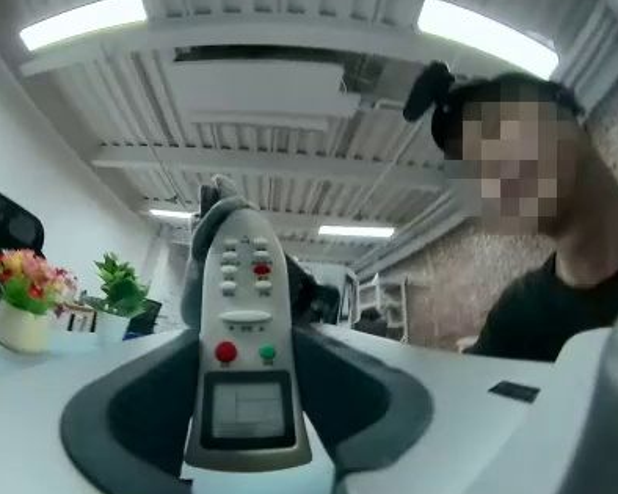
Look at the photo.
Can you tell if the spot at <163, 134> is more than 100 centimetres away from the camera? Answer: yes
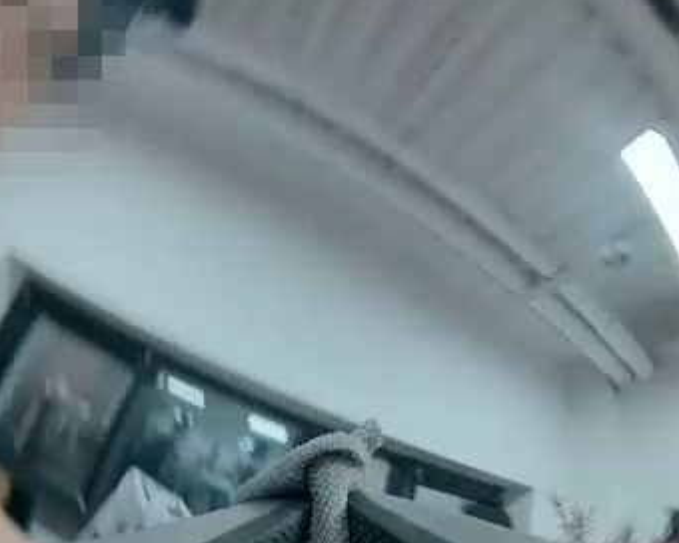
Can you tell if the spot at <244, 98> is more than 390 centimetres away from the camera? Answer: no
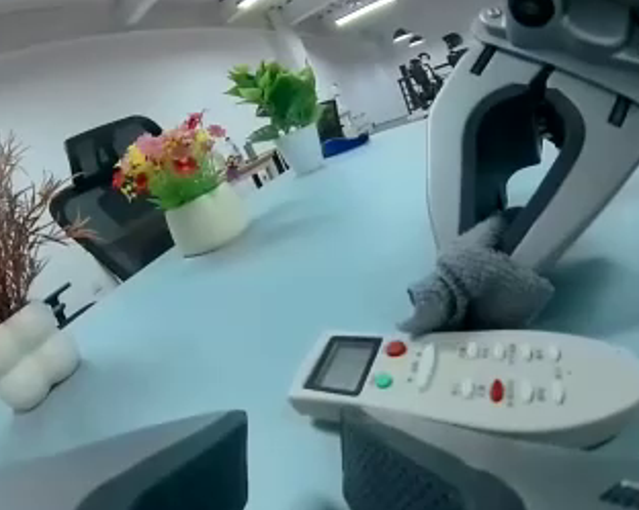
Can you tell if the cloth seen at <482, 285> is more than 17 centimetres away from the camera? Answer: no
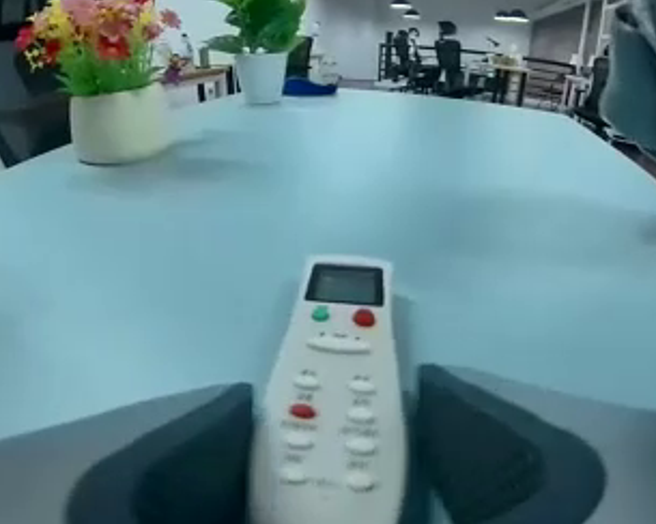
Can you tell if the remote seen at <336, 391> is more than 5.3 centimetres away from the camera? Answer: yes
